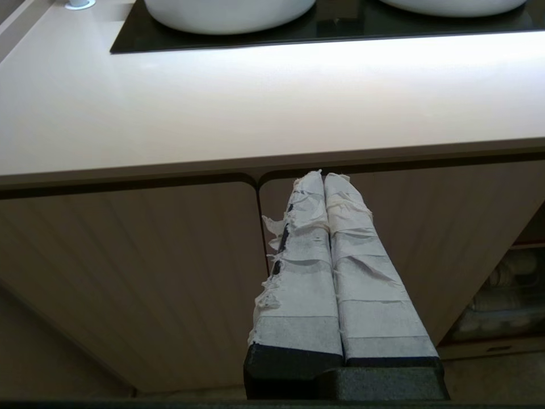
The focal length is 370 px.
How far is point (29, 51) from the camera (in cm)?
64.1
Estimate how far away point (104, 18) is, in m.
0.726
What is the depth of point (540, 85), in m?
0.527
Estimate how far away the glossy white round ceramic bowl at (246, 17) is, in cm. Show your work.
True span: about 26.2 cm
Edge pixels: (153, 17), (298, 17)
Span in pixels = 298 - 153 = 145 px
Distance from the camera = focal length * true span / span in pixels = 370 * 26.2 / 145 = 66.9 cm
